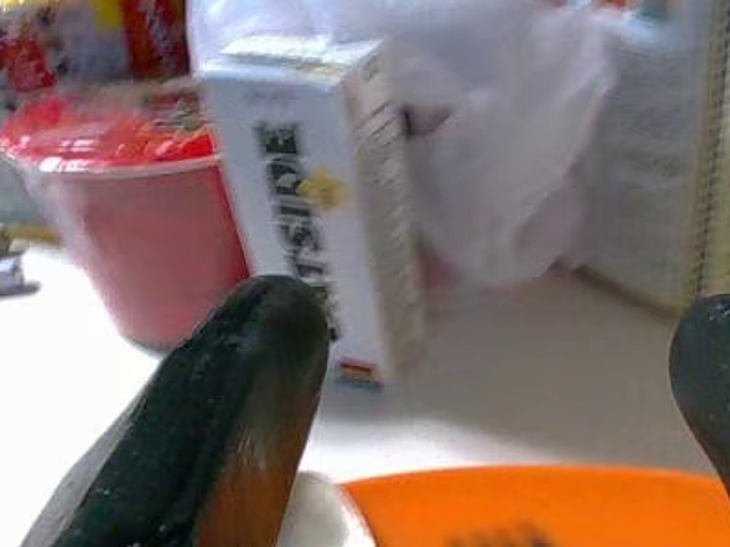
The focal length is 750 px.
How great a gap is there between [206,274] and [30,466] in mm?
83

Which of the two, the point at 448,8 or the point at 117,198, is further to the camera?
the point at 117,198

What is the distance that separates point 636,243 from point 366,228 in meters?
0.108

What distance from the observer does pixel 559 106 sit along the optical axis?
22.2 centimetres

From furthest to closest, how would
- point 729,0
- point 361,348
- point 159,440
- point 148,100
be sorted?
point 148,100, point 361,348, point 729,0, point 159,440

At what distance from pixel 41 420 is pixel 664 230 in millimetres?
228

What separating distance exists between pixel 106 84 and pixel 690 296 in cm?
25.5

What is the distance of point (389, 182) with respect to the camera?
225 millimetres

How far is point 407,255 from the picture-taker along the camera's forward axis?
0.804ft

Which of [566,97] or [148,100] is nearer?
[566,97]

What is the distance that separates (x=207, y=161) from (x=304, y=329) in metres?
0.164

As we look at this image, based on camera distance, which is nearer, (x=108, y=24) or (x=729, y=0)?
(x=729, y=0)

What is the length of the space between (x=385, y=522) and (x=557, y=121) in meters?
0.127

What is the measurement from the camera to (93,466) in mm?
65

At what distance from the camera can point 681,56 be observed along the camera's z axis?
0.717 ft

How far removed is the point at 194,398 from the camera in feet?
0.229

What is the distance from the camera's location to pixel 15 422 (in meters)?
0.276

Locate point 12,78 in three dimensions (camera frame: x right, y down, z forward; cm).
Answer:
(-15.5, -8.6, 34.9)

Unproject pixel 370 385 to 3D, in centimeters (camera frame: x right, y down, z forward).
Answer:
(0.2, 3.8, 25.8)

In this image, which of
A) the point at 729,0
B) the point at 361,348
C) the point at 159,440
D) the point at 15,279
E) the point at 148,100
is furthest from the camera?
the point at 15,279

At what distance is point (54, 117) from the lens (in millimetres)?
296

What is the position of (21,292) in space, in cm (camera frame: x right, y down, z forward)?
(-15.4, 0.9, 35.7)

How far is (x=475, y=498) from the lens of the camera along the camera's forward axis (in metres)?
0.195
